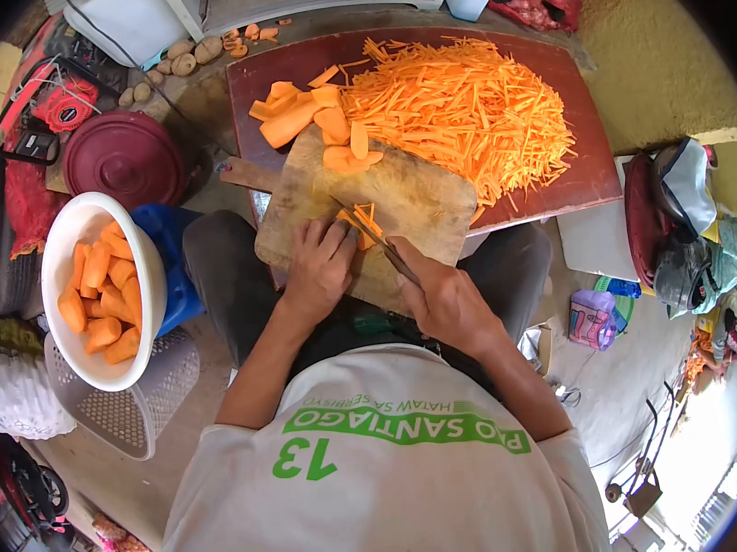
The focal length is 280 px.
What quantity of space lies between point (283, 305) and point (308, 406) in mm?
144

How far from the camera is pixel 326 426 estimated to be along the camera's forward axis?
0.753 ft

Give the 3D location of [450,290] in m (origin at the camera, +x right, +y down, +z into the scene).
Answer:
(0.088, 0.015, 0.292)

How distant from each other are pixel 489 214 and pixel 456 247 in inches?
4.05

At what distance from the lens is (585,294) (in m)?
0.92

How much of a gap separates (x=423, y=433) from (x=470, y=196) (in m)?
0.35

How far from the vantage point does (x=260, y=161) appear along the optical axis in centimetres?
38.9

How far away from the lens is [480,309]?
305 mm

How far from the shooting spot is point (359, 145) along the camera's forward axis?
373 mm

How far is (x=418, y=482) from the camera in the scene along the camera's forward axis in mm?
168

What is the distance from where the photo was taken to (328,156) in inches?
14.97

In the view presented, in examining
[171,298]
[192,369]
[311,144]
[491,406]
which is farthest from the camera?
[192,369]

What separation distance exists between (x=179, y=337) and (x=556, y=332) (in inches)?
56.65

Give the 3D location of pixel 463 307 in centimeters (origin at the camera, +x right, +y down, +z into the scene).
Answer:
(10.4, 3.4, 29.5)

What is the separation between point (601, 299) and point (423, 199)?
39.42 inches

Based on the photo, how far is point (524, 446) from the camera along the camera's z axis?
0.21 m

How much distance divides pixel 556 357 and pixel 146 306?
4.522 feet

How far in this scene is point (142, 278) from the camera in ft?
1.05

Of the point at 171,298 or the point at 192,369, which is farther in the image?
the point at 192,369

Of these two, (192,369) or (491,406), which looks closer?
(491,406)

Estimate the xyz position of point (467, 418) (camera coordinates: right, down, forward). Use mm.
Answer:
(99, 138, 240)

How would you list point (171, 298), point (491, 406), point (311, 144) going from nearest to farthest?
point (491, 406)
point (311, 144)
point (171, 298)

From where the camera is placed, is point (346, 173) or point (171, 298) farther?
point (171, 298)
